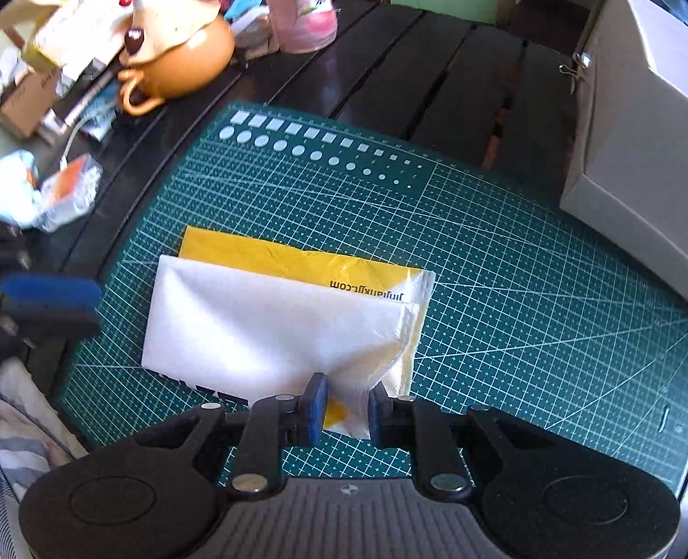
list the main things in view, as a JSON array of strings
["green cutting mat", "white and yellow packet", "black gripper", "dark slatted table", "grey-white box", "orange mug-like pot with a handle", "pink bottle"]

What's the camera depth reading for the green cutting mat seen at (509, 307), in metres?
The z-distance from the camera to the green cutting mat seen at (509, 307) is 0.172 m.

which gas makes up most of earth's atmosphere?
Nitrogen

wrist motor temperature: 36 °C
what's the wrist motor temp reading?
36 °C

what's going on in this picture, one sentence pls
A black two-fingered gripper is at the edge of a white and yellow packet lying on a gridded surface, with assorted clutter around it.

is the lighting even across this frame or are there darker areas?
It's uneven, with brighter patches and darker, shadowed areas around the table slats and gripper.

